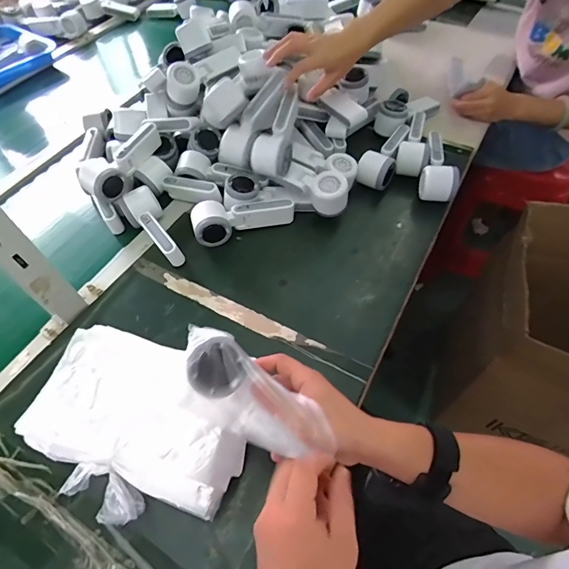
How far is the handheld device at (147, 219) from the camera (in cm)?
62.9
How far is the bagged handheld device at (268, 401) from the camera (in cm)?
37.0
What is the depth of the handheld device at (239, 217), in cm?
64.4
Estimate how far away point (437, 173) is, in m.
0.67
